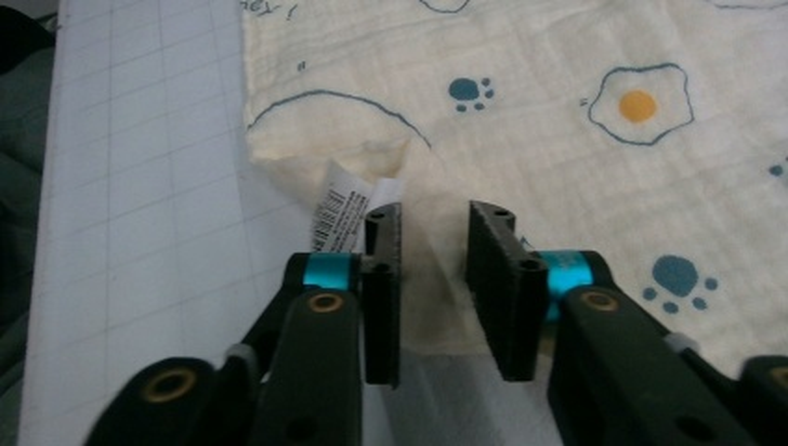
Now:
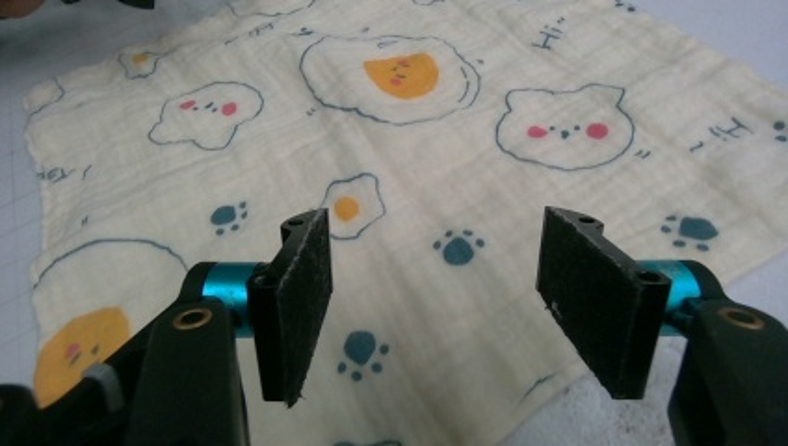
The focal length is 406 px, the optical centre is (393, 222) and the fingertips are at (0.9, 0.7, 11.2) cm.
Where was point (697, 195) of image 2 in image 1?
out of view
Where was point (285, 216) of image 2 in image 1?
[545, 106]
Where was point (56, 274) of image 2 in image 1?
[274, 118]
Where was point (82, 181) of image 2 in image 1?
[288, 21]
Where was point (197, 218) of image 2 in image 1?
[431, 87]
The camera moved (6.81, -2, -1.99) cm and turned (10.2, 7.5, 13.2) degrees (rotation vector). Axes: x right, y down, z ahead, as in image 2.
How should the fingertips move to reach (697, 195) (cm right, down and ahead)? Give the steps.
Same point in image 1: out of view, so can't triangulate
Depth ≈ 14.2 cm
Right of the camera ≈ 10.8 cm
Down from the camera ≈ -0.9 cm
Offset = (right, down, depth) - fingertips = (10.8, -0.9, 14.2) - (0.9, 0.7, 11.2) = (9.9, -1.6, 3.0) cm
If I closed now, would that point be between the fingertips? no
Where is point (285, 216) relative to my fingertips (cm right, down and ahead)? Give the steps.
Same point in image 1: (545, 106)
Lens distortion: small
Without the rotation = (545, 106) rotated by (-10.2, -7.5, -13.2) degrees = (463, 160)
Parallax in x = 463 - 285 = 178 px
Pixels from centre = 463 - 393 = 70 px
Depth = (focal length * move right - pixels from centre * move ahead) / parallax = (406 * 6.81 - 70 * (-1.99)) / 178 = (2764.86 - (-139.3)) / 178 = 2904.16 / 178 = 16.3 cm
Right of the camera = (x - centre x) * depth / focal length = (285 - 393) * 16.3 / 406 = -4.3 cm
Down from the camera = (y - centre y) * depth / focal length = (216 - 222) * 16.3 / 406 = -0.2 cm
Offset = (right, down, depth) - fingertips = (-4.3, -0.2, 16.3) - (0.9, 0.7, 11.2) = (-5.2, -0.9, 5.1) cm
If I closed now, would that point be between the fingertips? no
